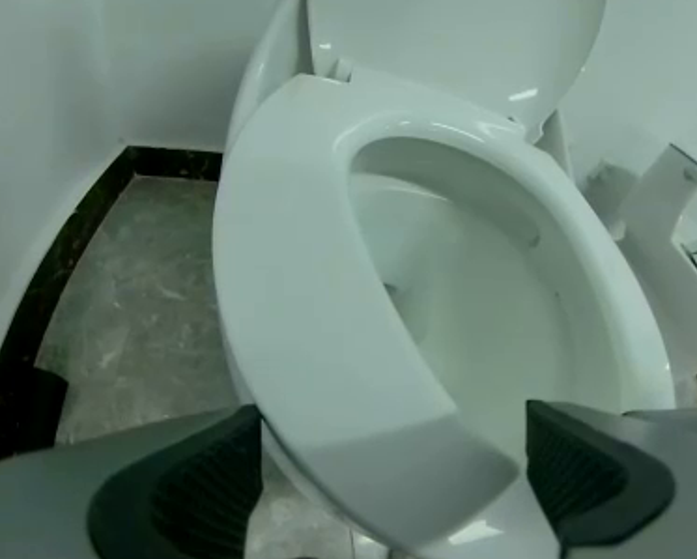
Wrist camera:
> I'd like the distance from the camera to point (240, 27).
462 mm.
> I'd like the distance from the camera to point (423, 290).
413 mm.
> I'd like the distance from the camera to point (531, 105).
288 mm.
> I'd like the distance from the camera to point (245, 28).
467 mm.
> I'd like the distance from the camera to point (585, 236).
218 mm.
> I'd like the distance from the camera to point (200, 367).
475 mm.
